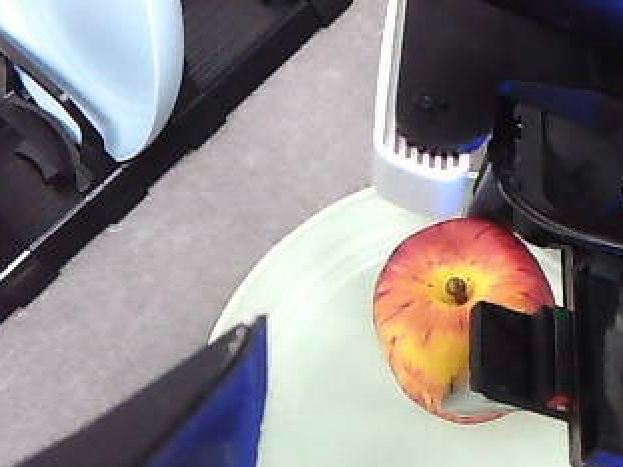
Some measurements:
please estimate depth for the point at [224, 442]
0.115m
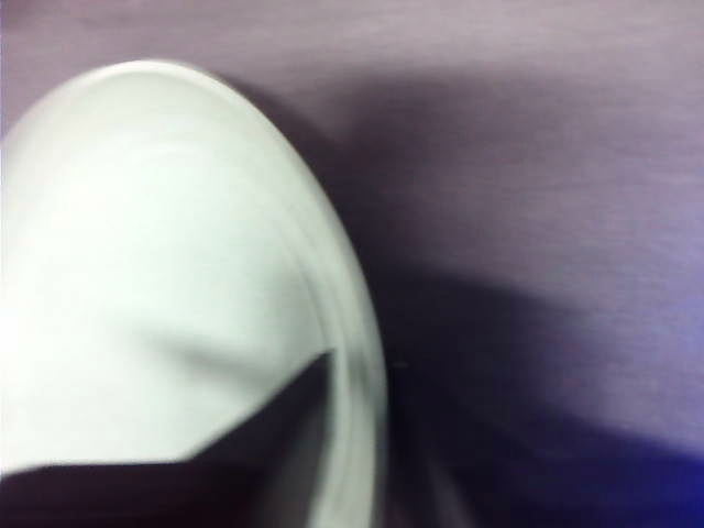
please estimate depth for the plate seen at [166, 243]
0.172m
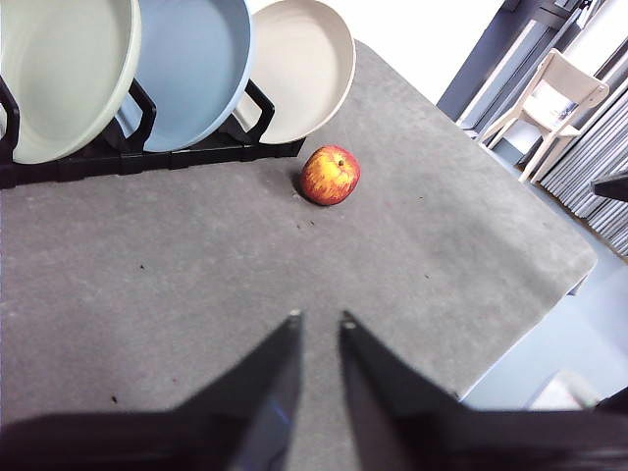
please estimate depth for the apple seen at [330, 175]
0.545m
